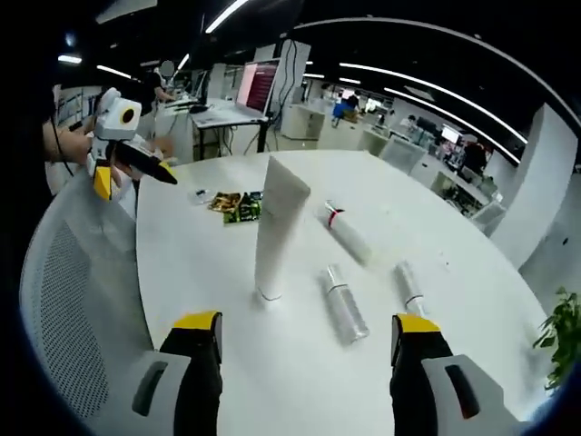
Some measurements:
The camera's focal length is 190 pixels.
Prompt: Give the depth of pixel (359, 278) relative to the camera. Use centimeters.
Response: 31.8 centimeters

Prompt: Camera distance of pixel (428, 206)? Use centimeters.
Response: 67.4 centimeters

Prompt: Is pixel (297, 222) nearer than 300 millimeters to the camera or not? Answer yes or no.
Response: Yes

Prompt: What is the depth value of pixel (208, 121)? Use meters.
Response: 0.547 meters

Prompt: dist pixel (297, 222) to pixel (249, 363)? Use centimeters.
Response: 17.9 centimeters

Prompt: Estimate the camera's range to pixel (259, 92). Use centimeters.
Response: 60.6 centimeters

